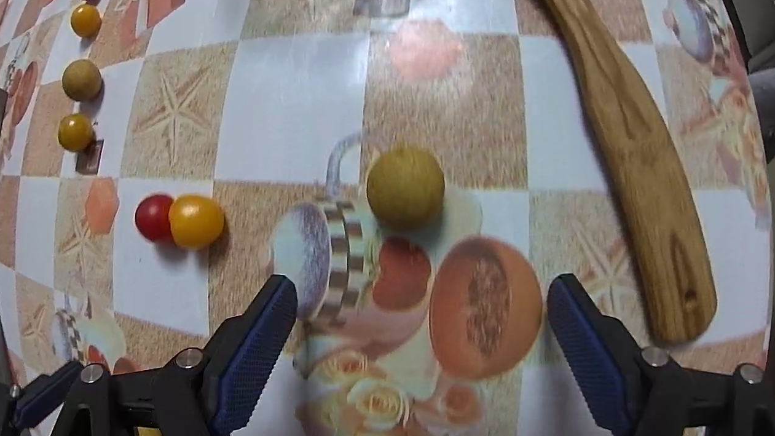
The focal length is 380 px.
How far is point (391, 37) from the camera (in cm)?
14.9
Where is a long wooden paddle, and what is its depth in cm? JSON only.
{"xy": [603, 87], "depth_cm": 13.0}
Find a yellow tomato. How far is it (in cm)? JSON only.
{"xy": [197, 221], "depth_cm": 12.1}
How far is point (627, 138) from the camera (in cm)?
12.6
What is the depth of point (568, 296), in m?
0.101
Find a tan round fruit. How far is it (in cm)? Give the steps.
Position in the image: (406, 187)
Opposite edges: (405, 145), (405, 232)
Apparent size = 232 − 145 = 87 px
Actual size ≈ 2.8 cm
Distance from the camera = focal length × actual size / apparent size = 380 × 2.8 / 87 = 12.2 cm
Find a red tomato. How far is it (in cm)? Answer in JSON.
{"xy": [154, 218], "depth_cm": 12.1}
